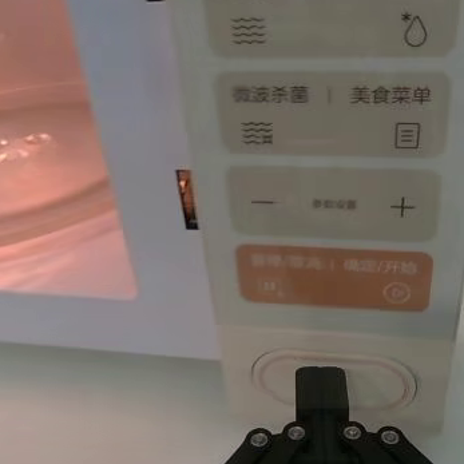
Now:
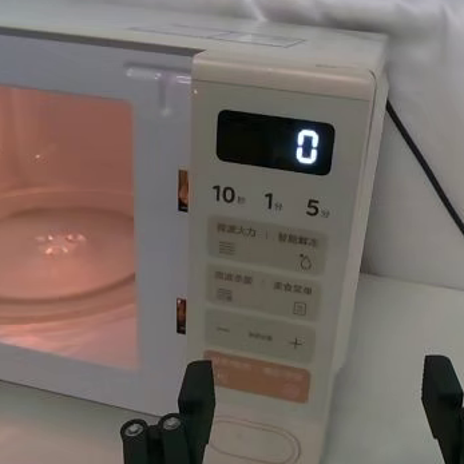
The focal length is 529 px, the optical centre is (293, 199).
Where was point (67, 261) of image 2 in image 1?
[27, 166]
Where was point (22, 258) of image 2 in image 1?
out of view
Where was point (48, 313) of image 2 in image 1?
[2, 236]
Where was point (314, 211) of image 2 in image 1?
out of view
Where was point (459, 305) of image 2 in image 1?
out of view
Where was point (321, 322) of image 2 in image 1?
[451, 158]
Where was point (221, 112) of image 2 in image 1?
out of view
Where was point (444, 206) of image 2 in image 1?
out of view
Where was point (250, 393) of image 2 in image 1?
[325, 307]
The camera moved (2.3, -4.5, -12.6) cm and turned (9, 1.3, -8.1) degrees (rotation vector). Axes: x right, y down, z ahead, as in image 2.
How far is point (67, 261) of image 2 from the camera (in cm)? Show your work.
Same point in image 1: (27, 166)
Lens distortion: small
Without the rotation = (27, 166) rotated by (-9, -1.3, 8.1) degrees = (14, 211)
Parallax in x = 14 - 67 = -53 px
Pixels from centre = 14 - 293 = -279 px
Depth = (focal length × move right - pixels from centre × move ahead) / parallax = (529 × 2.3 - (-279) × (-12.6)) / (-53) = (1216.7 - 3515.4) / (-53) = -2298.7 / (-53) = 43.4 cm
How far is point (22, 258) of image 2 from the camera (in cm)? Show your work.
Same point in image 1: out of view, so can't triangulate
Estimated depth ≈ 43.1 cm
